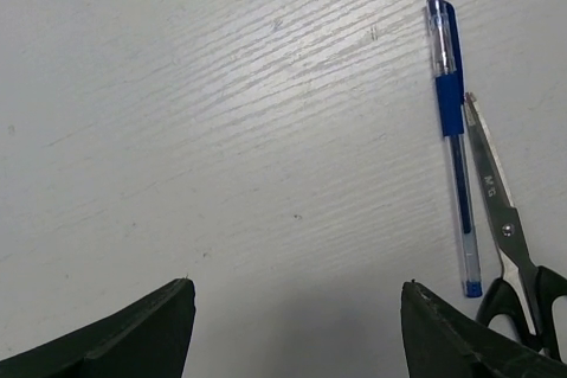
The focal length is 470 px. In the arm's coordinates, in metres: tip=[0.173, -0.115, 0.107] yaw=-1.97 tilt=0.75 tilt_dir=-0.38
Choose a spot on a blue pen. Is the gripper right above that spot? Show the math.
Blue pen: at (443, 24)
Going straight down, the gripper lands at: (307, 246)
Offset right in the image ≈ 0.065 m
Offset up in the image ≈ 0.108 m
Image right, in the arm's axes = (cos(yaw), sin(yaw)) = (cos(-1.97), sin(-1.97)) = (-0.389, -0.921)
Image up, in the arm's axes = (-sin(yaw), cos(yaw)) = (0.921, -0.389)
Move = offset right · image right + offset up · image up = 0.065 · (-0.389, -0.921) + 0.108 · (0.921, -0.389) = (0.074, -0.102) m
Goal = tip + move = (0.173, -0.115) + (0.074, -0.102) = (0.247, -0.217) m
Distance to move = √(0.074² + (-0.102)²) = 0.126 m
Lined up (within 0.02 m)? 0.126 ≥ 0.02, so no
